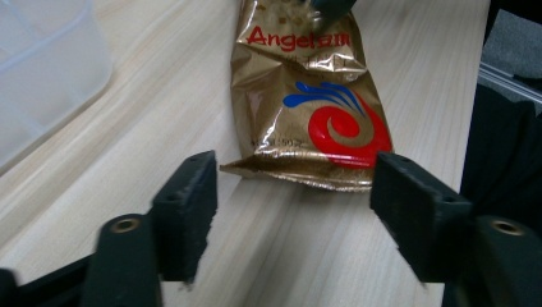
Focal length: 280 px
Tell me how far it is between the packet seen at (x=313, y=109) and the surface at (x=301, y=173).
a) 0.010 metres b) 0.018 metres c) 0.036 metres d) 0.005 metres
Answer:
c) 0.036 metres
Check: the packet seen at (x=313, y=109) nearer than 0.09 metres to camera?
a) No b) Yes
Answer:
a) No
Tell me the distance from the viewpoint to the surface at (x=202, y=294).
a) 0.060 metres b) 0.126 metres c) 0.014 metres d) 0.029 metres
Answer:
b) 0.126 metres
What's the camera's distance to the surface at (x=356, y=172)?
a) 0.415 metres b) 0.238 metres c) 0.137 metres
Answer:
c) 0.137 metres
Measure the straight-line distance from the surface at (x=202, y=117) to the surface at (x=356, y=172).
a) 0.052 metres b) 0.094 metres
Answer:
b) 0.094 metres
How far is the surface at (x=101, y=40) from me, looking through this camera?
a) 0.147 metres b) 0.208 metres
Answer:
a) 0.147 metres
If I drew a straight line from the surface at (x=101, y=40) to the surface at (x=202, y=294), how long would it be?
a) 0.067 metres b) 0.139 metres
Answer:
b) 0.139 metres
